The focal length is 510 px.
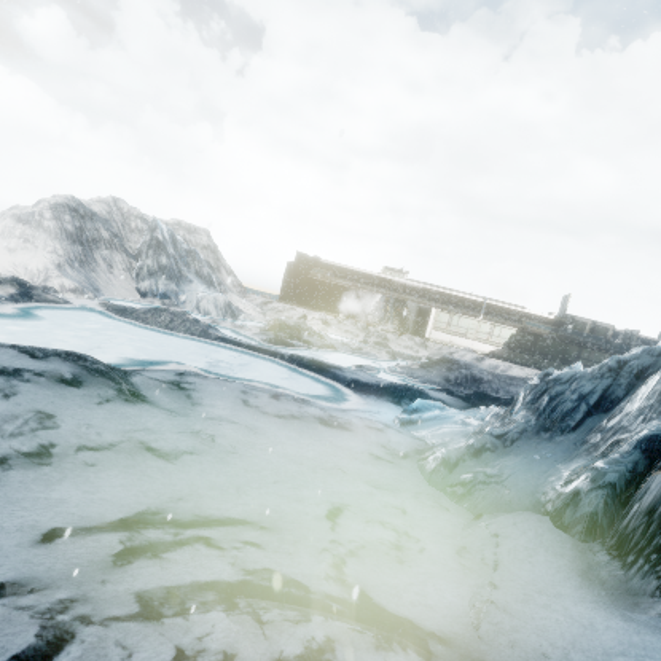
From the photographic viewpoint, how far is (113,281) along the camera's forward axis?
3271 centimetres

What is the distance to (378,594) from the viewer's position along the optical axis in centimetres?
625

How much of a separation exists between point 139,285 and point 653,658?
110 feet

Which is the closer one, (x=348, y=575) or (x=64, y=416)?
(x=348, y=575)

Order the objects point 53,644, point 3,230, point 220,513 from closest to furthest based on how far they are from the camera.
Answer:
point 53,644 → point 220,513 → point 3,230

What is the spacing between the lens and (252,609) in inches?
195

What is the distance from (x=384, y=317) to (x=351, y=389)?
107ft

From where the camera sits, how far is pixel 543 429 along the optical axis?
11.4 metres

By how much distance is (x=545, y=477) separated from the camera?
388 inches

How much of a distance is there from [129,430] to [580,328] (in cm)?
4146

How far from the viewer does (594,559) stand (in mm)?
7736

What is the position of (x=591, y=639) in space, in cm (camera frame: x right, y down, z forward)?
(313, 371, 568)

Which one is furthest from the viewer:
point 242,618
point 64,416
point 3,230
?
point 3,230

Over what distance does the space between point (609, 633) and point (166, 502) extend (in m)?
6.33

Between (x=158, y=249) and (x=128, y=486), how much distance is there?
30.2 m

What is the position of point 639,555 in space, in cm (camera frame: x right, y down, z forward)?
(459, 335, 714)

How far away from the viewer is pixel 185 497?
8.03 meters

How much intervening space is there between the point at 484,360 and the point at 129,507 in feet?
116

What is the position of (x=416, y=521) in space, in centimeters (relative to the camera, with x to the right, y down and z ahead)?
(158, 353, 900)

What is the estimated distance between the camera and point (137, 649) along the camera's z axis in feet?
13.8

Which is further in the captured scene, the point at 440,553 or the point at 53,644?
the point at 440,553

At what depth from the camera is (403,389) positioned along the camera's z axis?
2025 centimetres

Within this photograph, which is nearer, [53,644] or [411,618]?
[53,644]
